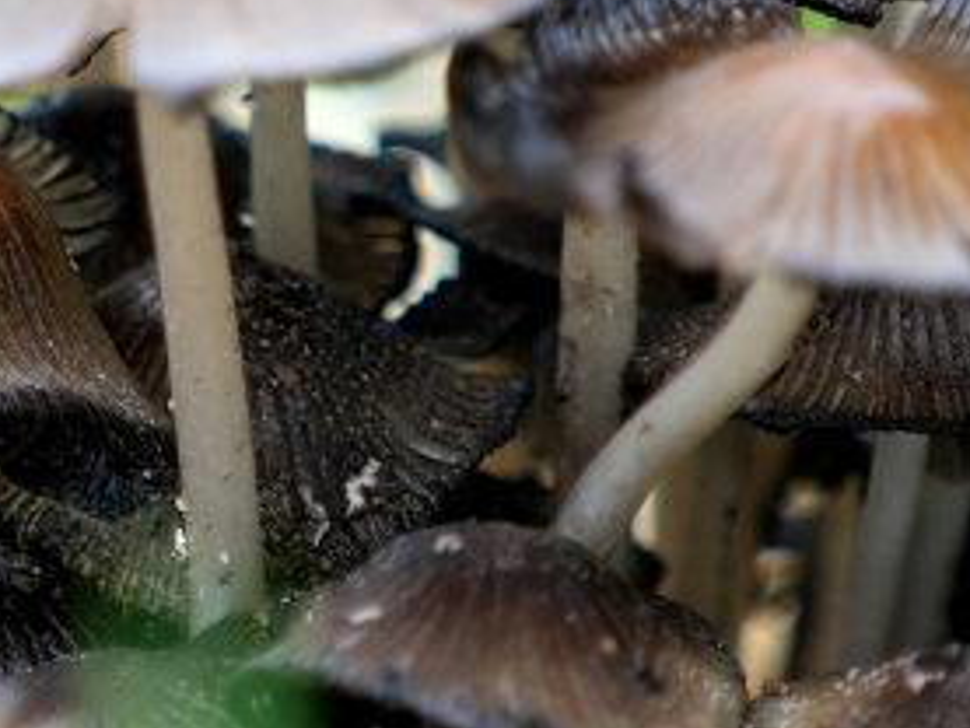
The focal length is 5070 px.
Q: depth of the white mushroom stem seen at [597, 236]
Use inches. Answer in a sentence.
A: The white mushroom stem seen at [597, 236] is at a depth of 7.0 inches.
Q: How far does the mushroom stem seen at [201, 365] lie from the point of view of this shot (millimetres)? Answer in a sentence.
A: The distance from the camera to the mushroom stem seen at [201, 365] is 170 millimetres.
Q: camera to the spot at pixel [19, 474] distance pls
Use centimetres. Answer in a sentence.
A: The distance between the lens and the spot at pixel [19, 474] is 17.8 centimetres.
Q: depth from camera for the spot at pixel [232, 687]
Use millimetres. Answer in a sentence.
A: The camera sees the spot at pixel [232, 687] at a depth of 169 millimetres.
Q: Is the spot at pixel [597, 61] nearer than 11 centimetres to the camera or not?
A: no
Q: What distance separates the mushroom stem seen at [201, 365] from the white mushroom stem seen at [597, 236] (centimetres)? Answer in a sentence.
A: The direct distance between the mushroom stem seen at [201, 365] and the white mushroom stem seen at [597, 236] works out to 1.6 centimetres.
